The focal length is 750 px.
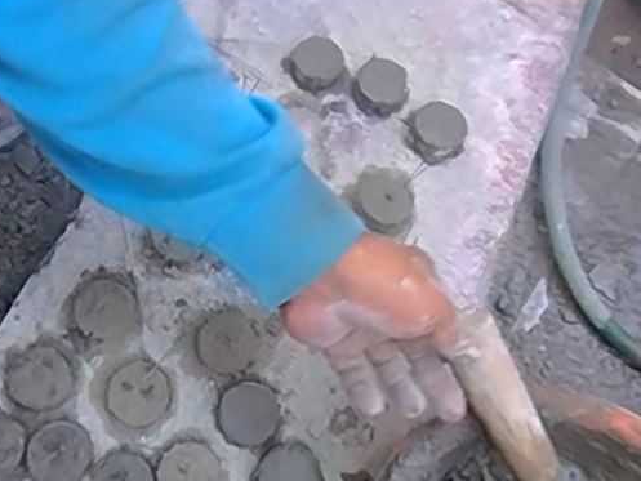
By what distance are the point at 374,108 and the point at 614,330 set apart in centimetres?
27.9

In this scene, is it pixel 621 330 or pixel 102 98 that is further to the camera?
pixel 621 330

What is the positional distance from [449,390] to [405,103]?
27.0cm

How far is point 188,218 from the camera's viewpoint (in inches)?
13.20

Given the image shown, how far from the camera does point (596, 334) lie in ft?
2.187

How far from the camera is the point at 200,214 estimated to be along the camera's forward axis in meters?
0.335

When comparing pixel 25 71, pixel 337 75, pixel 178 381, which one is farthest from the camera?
pixel 337 75

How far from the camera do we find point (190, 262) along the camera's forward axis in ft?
1.884

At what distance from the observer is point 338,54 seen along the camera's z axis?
635 mm

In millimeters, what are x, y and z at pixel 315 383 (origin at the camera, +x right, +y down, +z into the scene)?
(-5, 105, 558)

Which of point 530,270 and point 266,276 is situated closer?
point 266,276

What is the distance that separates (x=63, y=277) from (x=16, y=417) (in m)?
0.107

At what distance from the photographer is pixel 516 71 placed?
65.9cm

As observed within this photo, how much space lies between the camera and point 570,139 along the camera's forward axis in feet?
2.366

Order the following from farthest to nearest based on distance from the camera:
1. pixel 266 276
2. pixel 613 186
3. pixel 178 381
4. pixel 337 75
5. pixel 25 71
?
pixel 613 186, pixel 337 75, pixel 178 381, pixel 266 276, pixel 25 71

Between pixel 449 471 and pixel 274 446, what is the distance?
0.123m

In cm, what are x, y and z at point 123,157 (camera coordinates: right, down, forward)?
(-8.8, -3.7, 32.7)

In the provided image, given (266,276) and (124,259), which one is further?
(124,259)

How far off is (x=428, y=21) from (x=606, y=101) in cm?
20.0

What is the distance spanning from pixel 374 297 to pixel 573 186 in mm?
411

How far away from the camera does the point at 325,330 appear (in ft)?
1.226

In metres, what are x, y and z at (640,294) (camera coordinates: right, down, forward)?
(0.278, 0.047, 0.686)

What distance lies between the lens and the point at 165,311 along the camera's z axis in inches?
22.02
